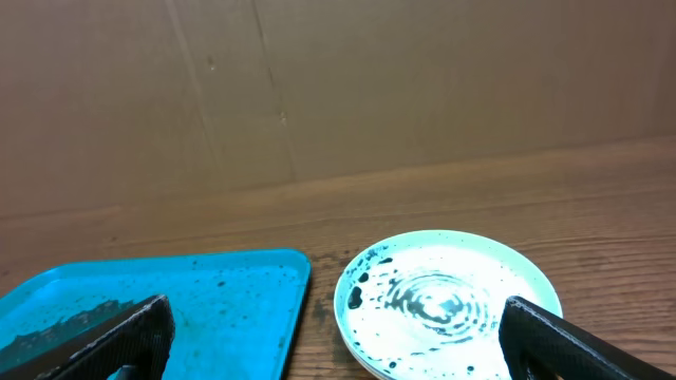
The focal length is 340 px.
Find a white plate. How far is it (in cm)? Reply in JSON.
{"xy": [426, 286], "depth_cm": 32.8}
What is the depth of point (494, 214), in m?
0.44
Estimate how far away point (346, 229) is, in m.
0.47
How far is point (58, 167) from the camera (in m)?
0.70
